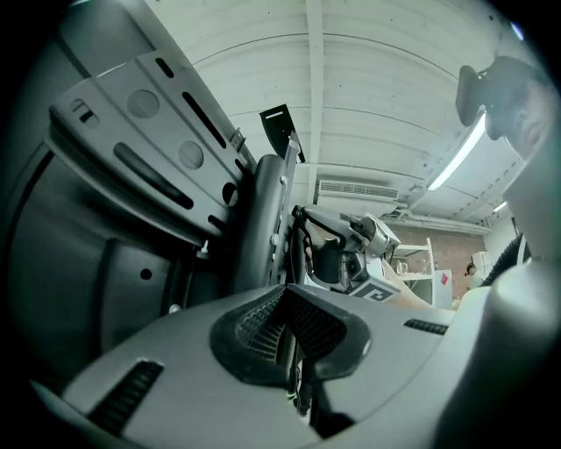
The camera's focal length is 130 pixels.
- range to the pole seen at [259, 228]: 0.5ft
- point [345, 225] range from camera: 0.6ft
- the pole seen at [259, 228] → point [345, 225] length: 0.4ft
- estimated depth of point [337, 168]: 5.6ft
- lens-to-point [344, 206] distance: 7.0ft
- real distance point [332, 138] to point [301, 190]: 3.6ft
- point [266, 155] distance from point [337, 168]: 6.0ft
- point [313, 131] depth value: 4.1ft
